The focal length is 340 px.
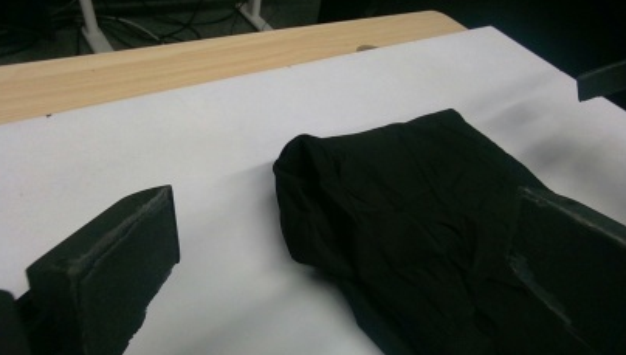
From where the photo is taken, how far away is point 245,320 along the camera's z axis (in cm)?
17.2

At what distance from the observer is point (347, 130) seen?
289mm

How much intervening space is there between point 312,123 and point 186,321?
0.18m

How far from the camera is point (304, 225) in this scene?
18.6 centimetres

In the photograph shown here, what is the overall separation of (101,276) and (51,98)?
0.912 feet

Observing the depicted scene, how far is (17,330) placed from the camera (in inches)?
1.80

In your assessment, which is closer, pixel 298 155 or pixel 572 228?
pixel 572 228

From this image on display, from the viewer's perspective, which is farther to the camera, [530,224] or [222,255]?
[222,255]

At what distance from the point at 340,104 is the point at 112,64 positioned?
0.699 feet

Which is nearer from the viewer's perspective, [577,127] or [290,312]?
[290,312]

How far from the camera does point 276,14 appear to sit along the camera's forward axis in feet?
5.94

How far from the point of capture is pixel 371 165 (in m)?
0.25

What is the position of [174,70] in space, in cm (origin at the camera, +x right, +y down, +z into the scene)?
(-13.3, -10.3, 32.1)

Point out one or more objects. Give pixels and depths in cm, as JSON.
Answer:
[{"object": "cloth", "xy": [416, 199], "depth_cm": 23.9}]

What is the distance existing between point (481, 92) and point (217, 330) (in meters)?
0.37

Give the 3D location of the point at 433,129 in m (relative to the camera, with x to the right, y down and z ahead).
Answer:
(0.104, -0.042, 0.291)

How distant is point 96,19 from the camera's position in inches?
54.89

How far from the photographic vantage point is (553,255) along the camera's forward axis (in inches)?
2.97
